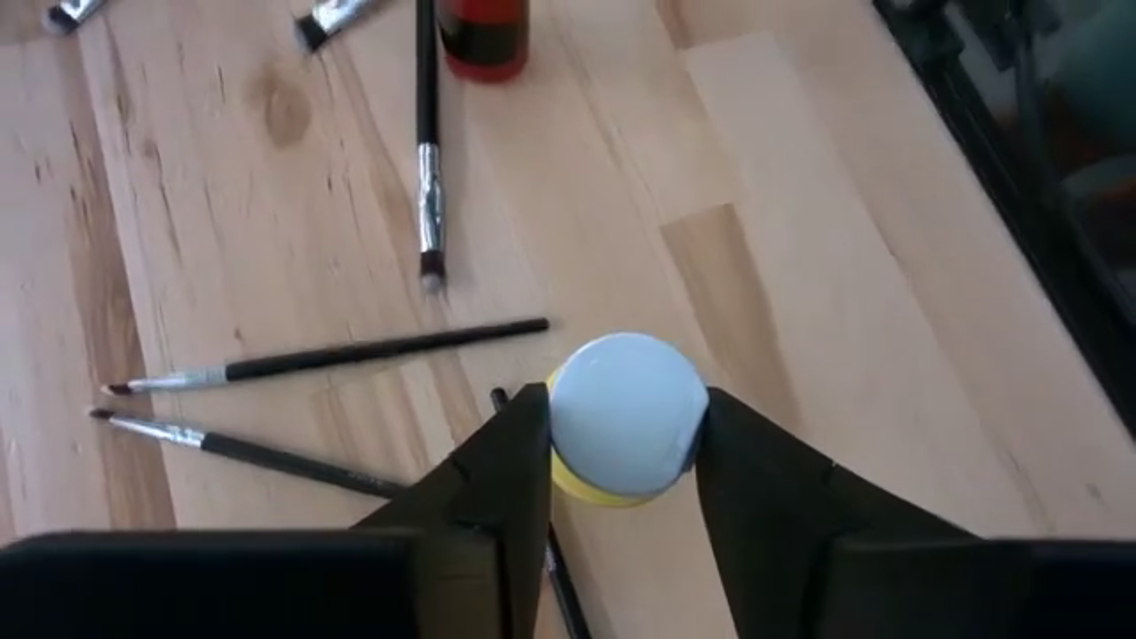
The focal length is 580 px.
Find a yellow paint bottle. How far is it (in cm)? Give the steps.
Location: (620, 426)
Opposite edges: (623, 332), (635, 502)
Apparent size = √((635 − 623)² + (502 − 332)²) = 170 px
Actual size ≈ 2.8 cm
Depth = focal length × actual size / apparent size = 580 × 2.8 / 170 = 9.6 cm
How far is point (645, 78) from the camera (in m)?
0.237
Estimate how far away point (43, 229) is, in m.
0.200
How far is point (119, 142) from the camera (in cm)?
21.1
